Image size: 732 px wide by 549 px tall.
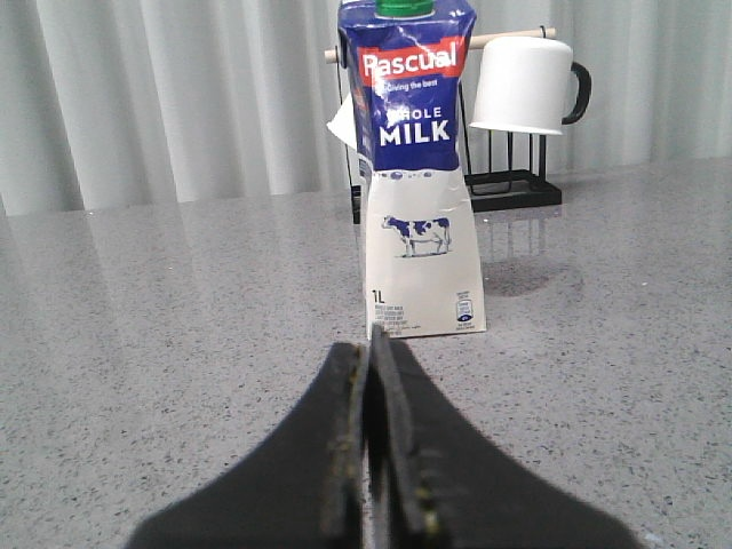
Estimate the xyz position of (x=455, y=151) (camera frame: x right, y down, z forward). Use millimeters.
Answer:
(48, -54, 302)

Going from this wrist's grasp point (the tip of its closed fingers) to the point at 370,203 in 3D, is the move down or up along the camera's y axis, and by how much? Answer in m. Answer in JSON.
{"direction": "up", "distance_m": 0.060}

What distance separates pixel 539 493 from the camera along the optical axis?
61mm

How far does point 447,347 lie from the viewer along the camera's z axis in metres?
0.34

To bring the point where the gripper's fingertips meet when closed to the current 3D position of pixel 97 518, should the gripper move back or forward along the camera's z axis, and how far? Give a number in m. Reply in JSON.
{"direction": "forward", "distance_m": 0.118}

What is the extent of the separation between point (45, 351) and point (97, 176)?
1.479ft

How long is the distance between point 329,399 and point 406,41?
0.24 meters

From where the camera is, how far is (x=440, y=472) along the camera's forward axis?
0.07 meters

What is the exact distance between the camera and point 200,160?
77.6 centimetres

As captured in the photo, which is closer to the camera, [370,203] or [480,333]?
[370,203]

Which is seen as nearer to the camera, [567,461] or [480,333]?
[567,461]

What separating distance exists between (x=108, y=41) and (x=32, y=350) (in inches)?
19.56

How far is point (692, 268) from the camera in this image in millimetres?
427

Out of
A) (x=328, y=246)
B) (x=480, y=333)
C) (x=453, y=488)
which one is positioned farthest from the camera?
(x=328, y=246)

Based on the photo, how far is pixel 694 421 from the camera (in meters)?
0.26

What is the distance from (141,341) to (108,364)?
3.1cm

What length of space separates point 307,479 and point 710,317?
0.36 meters

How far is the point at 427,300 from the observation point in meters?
0.34

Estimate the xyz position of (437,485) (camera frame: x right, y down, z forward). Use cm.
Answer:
(0.8, 2.6, 6.3)

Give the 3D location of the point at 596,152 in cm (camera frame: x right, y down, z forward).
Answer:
(31.4, -13.5, 77.6)

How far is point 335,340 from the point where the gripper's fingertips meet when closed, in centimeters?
24.8

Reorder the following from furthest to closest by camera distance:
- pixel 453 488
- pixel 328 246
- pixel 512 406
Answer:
pixel 328 246
pixel 512 406
pixel 453 488

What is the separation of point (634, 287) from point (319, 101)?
50.2 cm

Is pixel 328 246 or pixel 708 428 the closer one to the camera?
pixel 708 428

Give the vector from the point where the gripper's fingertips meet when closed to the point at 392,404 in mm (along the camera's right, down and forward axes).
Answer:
(4, -10, -29)

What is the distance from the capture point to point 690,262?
437 millimetres

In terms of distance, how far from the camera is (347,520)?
0.06 metres
